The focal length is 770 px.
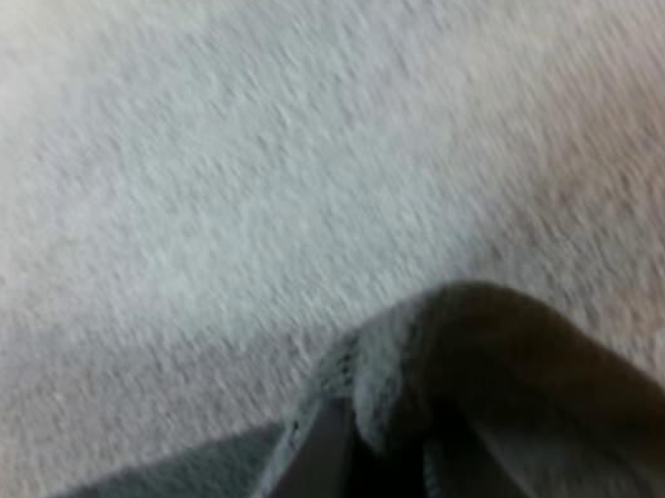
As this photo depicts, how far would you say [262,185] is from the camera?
0.931 ft

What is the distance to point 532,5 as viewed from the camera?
0.224m

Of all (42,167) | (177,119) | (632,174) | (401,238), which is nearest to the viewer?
(632,174)

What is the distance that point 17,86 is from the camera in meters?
0.370

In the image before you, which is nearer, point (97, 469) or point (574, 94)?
point (574, 94)

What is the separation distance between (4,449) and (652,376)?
0.309 m

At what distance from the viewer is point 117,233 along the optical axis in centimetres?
33.1

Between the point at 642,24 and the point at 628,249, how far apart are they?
0.059 metres

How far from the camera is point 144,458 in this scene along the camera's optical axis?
322 mm

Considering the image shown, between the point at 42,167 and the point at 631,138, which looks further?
the point at 42,167

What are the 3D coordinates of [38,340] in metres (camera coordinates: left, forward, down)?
(0.136, 0.364, 0.043)

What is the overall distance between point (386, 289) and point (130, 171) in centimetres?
13.2

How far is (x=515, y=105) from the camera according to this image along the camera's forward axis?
0.227 metres

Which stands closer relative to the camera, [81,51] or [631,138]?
[631,138]

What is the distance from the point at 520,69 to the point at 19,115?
24.6 centimetres

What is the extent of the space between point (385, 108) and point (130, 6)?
13.2 cm

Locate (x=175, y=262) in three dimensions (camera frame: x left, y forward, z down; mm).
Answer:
(63, 310, 6)

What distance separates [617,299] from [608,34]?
72 millimetres

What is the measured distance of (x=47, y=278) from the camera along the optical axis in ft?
1.180

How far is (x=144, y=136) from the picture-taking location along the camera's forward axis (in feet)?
1.050

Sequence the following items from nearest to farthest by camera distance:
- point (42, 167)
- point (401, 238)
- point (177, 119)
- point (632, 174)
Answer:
point (632, 174)
point (401, 238)
point (177, 119)
point (42, 167)

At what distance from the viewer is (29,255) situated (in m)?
0.366

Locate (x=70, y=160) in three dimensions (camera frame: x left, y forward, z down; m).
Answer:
(0.115, 0.348, -0.039)
